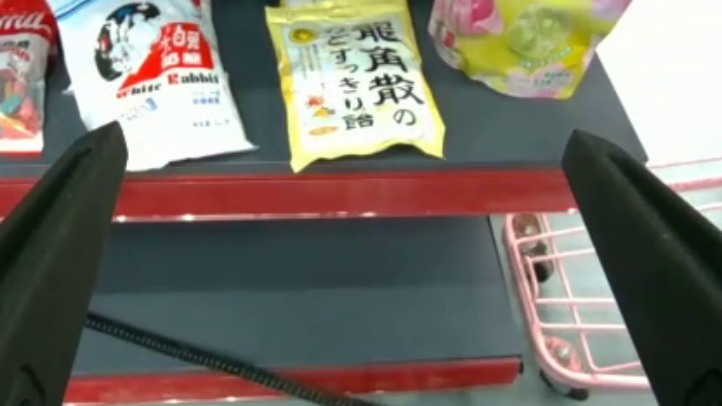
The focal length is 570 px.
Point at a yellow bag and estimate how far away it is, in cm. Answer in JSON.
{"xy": [360, 101], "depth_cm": 46.8}
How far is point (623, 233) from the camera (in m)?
0.11
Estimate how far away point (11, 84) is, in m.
0.47
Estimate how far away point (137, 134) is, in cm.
42.4
